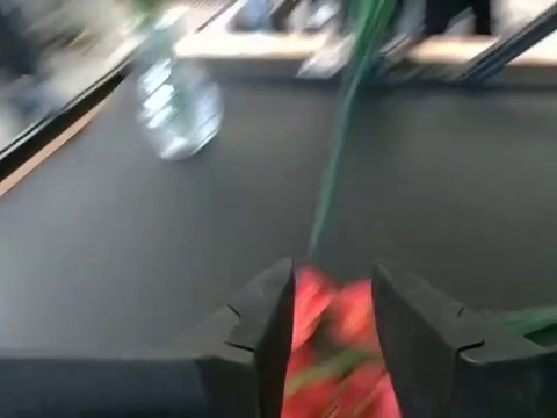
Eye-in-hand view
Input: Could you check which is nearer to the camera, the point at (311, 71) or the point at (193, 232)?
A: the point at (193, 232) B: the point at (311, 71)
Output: A
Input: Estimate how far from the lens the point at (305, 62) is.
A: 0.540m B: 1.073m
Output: A
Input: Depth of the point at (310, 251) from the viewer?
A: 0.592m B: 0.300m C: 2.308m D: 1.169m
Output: B
